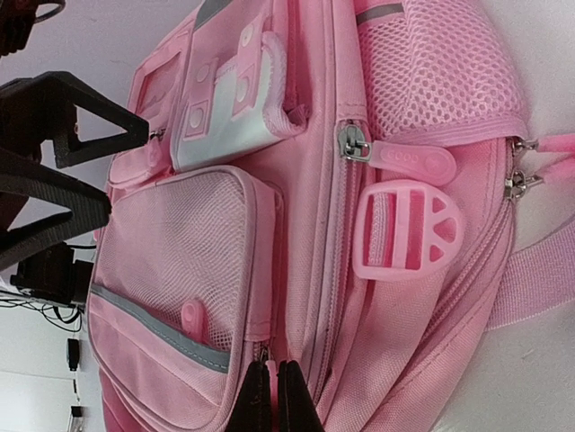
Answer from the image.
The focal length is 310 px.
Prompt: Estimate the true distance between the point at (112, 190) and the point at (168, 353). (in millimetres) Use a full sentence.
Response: The distance from the point at (112, 190) to the point at (168, 353) is 204 mm.

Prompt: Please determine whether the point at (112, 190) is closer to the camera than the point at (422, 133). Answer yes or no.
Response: No

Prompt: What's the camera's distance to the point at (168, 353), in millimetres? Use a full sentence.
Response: From the viewpoint of this photo, the point at (168, 353) is 144 mm away.

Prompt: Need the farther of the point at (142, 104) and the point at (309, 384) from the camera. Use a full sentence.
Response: In terms of distance to the camera, between the point at (142, 104) and the point at (309, 384) the larger belongs to the point at (142, 104).

